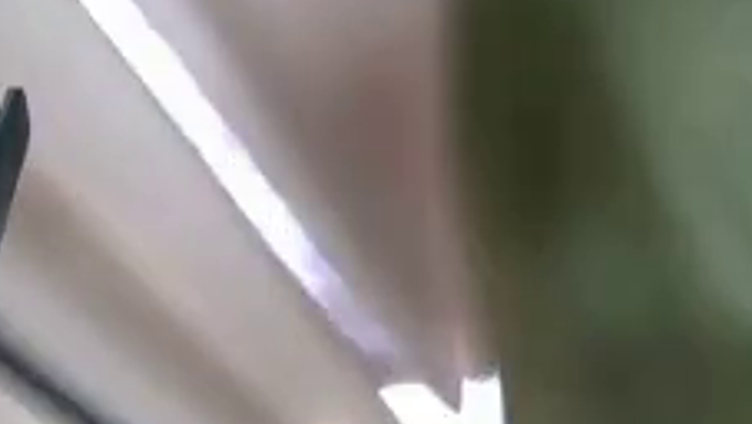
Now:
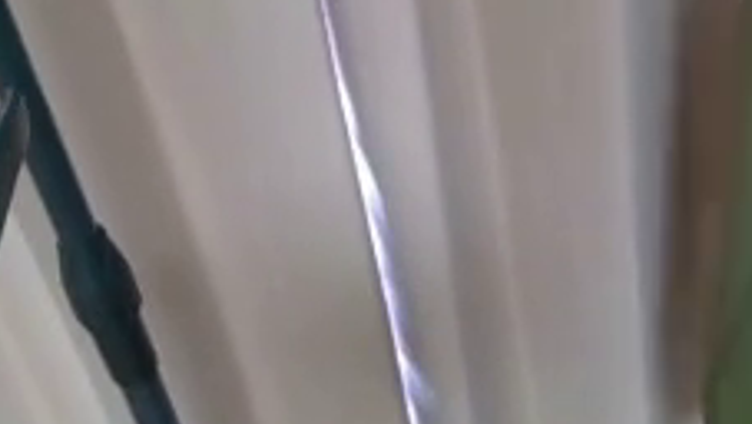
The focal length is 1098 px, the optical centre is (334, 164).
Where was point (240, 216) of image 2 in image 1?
[48, 137]
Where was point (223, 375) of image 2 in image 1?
[101, 277]
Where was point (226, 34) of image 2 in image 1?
out of view
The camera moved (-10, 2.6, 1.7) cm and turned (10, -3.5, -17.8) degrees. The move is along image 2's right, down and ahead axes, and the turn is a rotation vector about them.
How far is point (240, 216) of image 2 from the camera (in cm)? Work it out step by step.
Match in image 1: (48, 137)
Lens distortion: small
Corrected for the turn = (48, 137) rotated by (-10, 3.5, 17.8) degrees = (109, 250)
Parallax in x = 109 − 240 = -131 px
Pixels from centre = 109 − 334 = -225 px
Depth = (focal length × move right − pixels from centre × move ahead) / parallax = (1098 × (-10) − (-225) × 1.7) / (-131) = (-10980 − (-382.5)) / (-131) = -10597.5 / (-131) = 80.9 cm
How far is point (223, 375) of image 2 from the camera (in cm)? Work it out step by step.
Match in image 1: (101, 277)
Lens distortion: small
Corrected for the turn = (101, 277) rotated by (-10, 3.5, 17.8) degrees = (110, 402)
Parallax in x = 110 − 223 = -113 px
Pixels from centre = 110 − 334 = -224 px
Depth = (focal length × move right − pixels from centre × move ahead) / parallax = (1098 × (-10) − (-224) × 1.7) / (-113) = (-10980 − (-380.8)) / (-113) = -10599.2 / (-113) = 93.8 cm
